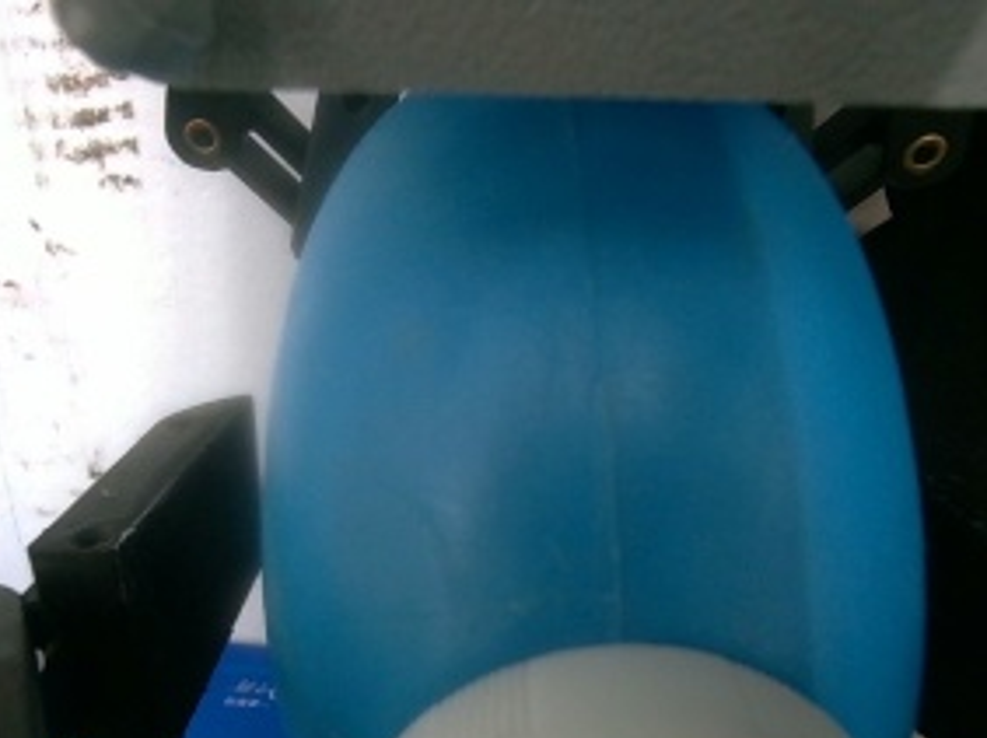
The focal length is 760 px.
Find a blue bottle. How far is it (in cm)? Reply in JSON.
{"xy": [589, 445], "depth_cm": 5.8}
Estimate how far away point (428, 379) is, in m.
0.061
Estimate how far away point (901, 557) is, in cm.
6.3
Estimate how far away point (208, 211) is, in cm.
26.8
